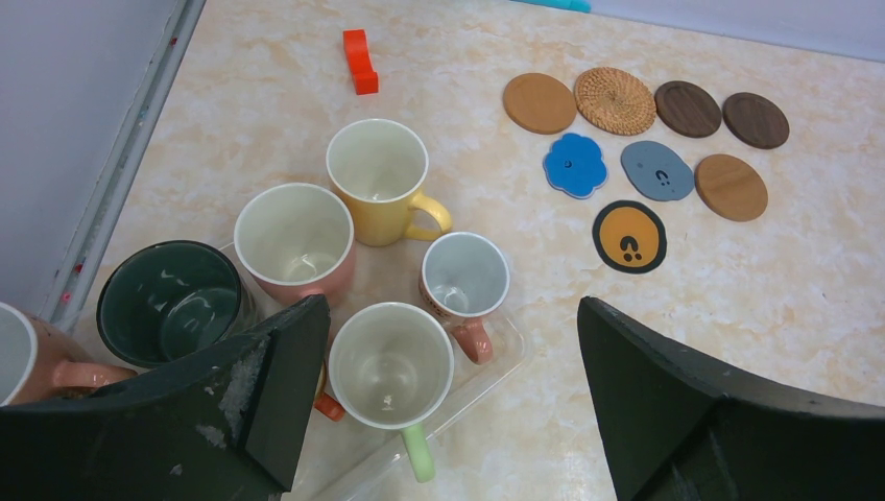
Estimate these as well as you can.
[request] Looking from the camera, should the label 'the pink cup at <44, 365> is on the left of the pinkish cup at <293, 230>' be rejected?
[reply] No
[request] To reach the green cup at <176, 302> starting at the yellow cup at <376, 153>, which would be the wrong way to move in the image, right or left?
[reply] Right
[request] Would the pink cup at <44, 365> need a longer hook than the yellow cup at <376, 153> to pull it in to the camera?
[reply] No
[request] If your eyes travel up the frame, which of the pinkish cup at <293, 230> or the pink cup at <44, 365> is the final one they meet?
[reply] The pinkish cup
[request] To correct an aim that landed on the yellow cup at <376, 153> when the pink cup at <44, 365> was the target, which way in the image should it move, right or left?
[reply] Left
[request] For a person standing where the camera is and facing the same way, which hand, left or right, is nearer to the green cup at <176, 302>?
[reply] Left
